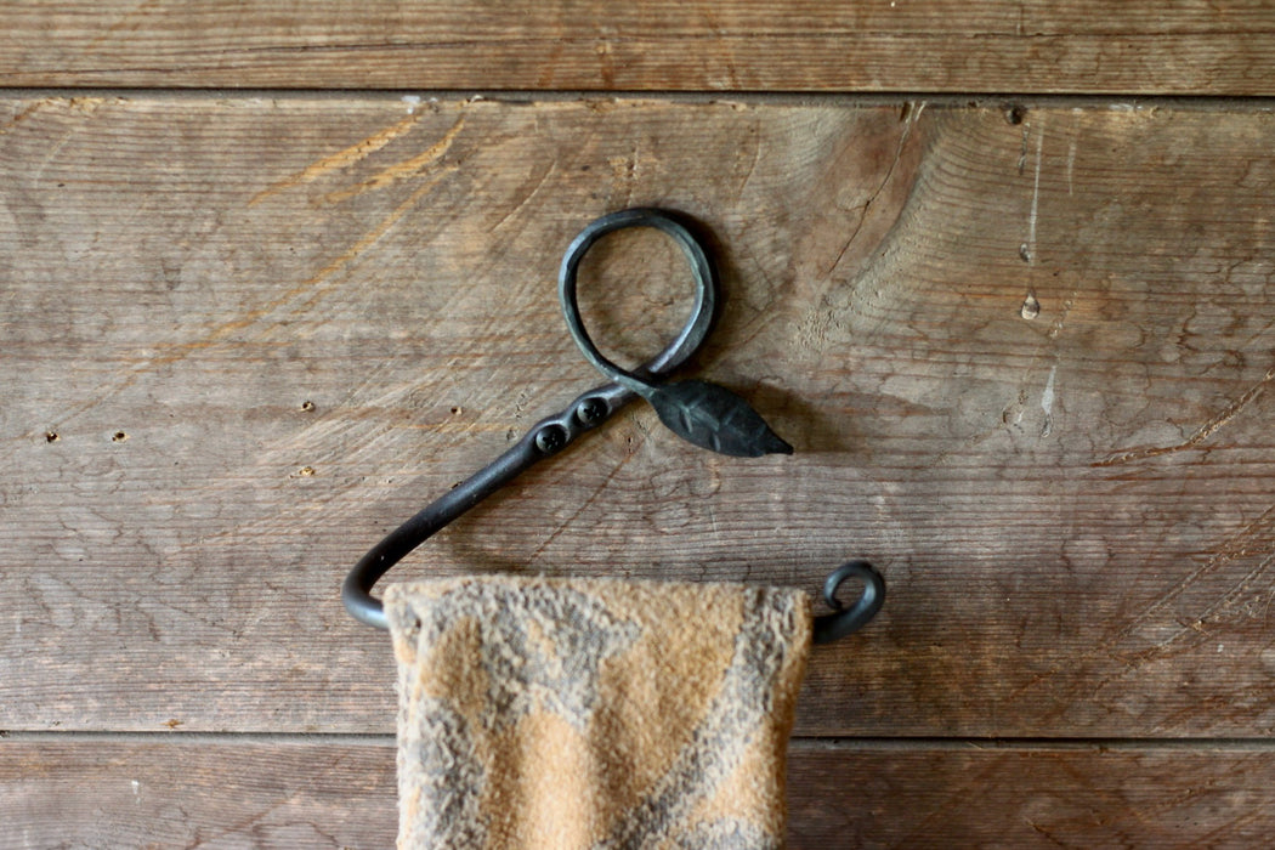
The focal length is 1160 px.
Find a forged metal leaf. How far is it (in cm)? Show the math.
Pixel: (715, 419)
Edge pixels: (652, 392), (791, 453)
Size in pixels = √((791 - 652)² + (453 - 392)²) = 152 px
Actual size ≈ 5.4 cm
Depth = focal length · actual size / size in pixels = 1160 · 5.4 / 152 = 41.2 cm
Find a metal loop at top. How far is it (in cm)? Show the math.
Pixel: (697, 309)
Edge pixels: (625, 209), (645, 394)
Size in pixels = √((645 - 625)² + (394 - 209)²) = 186 px
Actual size ≈ 6.7 cm
Depth = focal length · actual size / size in pixels = 1160 · 6.7 / 186 = 41.8 cm
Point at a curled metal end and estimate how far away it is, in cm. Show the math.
Pixel: (855, 611)
Edge pixels: (822, 642), (872, 566)
Size in pixels = √((872 - 822)² + (642 - 566)²) = 91 px
Actual size ≈ 3.1 cm
Depth = focal length · actual size / size in pixels = 1160 · 3.1 / 91 = 39.5 cm
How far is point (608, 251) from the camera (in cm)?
43.0
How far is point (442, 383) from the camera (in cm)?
43.8
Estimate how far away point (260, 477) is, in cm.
44.6
